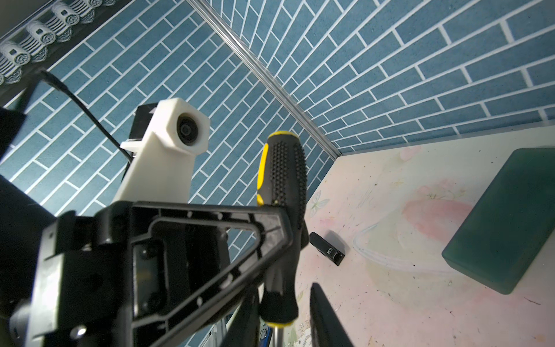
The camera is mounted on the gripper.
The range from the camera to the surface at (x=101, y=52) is 61.3 centimeters.
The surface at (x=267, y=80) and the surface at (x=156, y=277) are 76.4 centimeters apart.
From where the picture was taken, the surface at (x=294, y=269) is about 9.7 centimeters away.
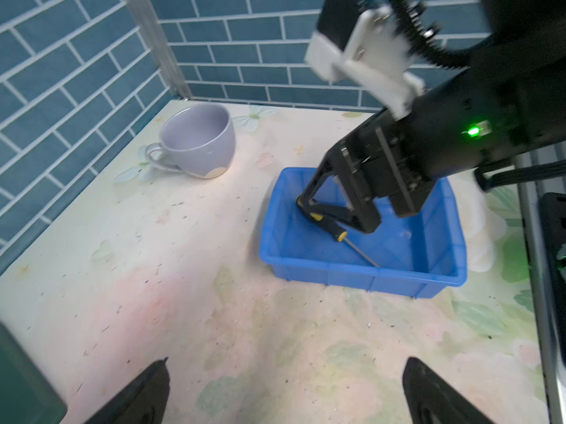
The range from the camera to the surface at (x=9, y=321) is 32.4 centimeters.
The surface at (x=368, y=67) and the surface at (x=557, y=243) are 28.9 centimeters apart.
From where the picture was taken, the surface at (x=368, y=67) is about 15.5 centimeters away.
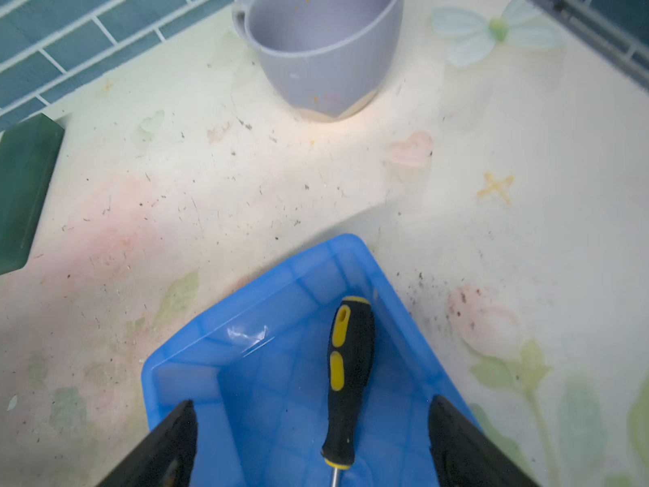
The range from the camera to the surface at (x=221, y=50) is 34.7 centimeters.
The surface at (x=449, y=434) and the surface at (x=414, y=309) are 10.7 centimeters apart.
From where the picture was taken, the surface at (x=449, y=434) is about 7.8 centimeters away.
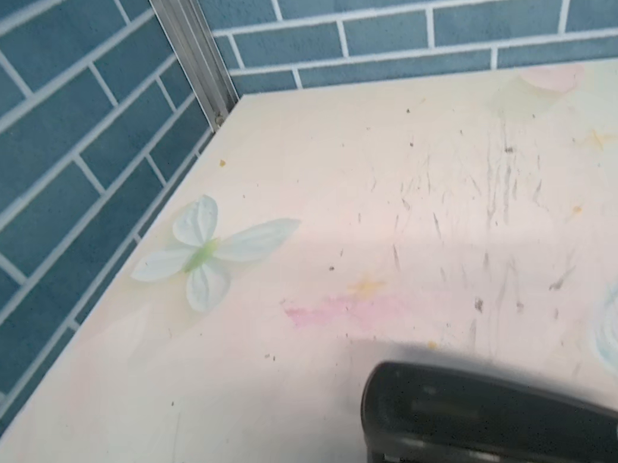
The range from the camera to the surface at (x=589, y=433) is 11.3 centimeters.
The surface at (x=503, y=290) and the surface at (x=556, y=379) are 5.0 centimeters apart.
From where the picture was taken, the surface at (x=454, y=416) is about 12.5 centimeters away.
